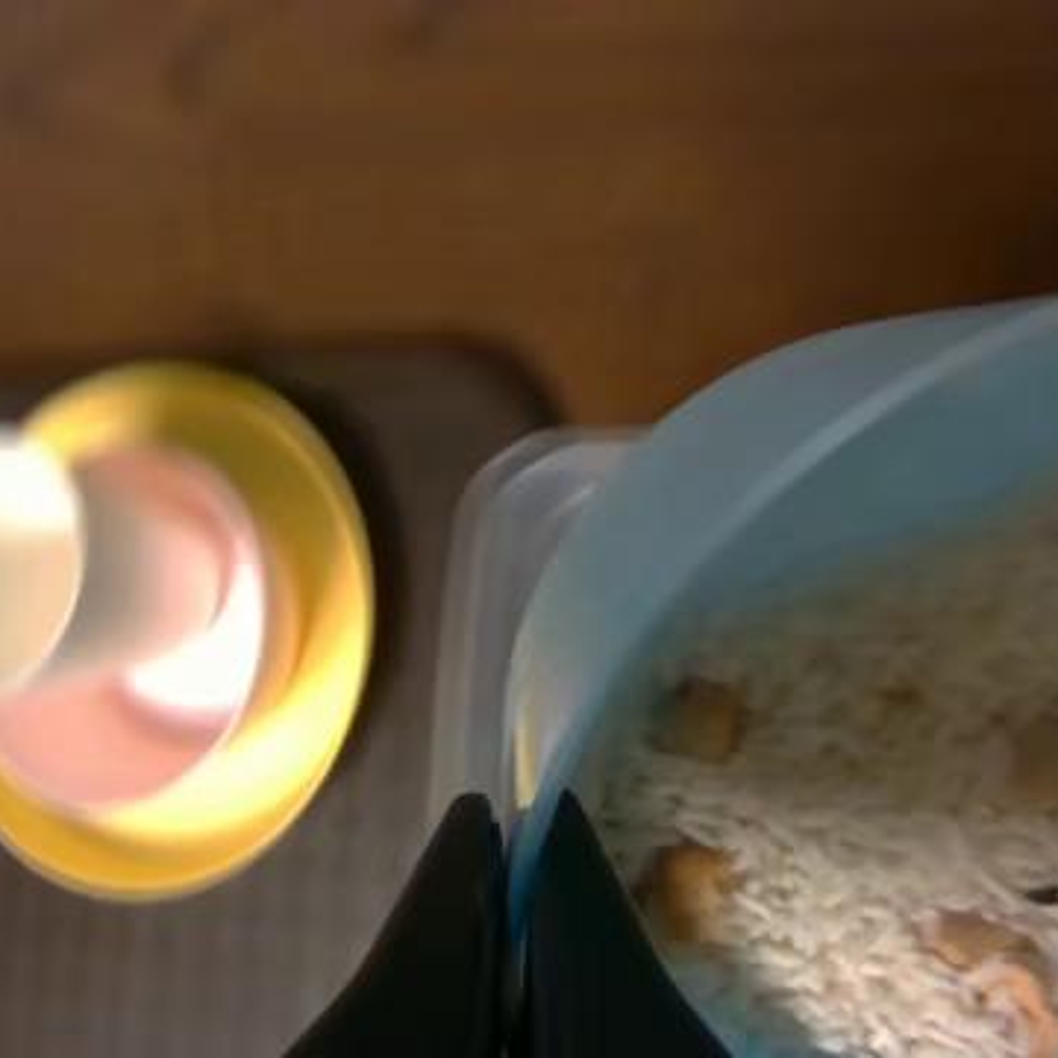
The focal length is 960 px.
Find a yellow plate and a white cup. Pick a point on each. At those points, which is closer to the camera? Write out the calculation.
Yellow plate: at (180, 407), depth ≈ 35.1 cm
White cup: at (45, 583), depth ≈ 27.6 cm
Depths: 27.6 < 35.1
Closer: white cup
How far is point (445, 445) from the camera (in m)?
0.338
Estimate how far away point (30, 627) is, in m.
0.274
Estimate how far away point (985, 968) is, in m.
0.124
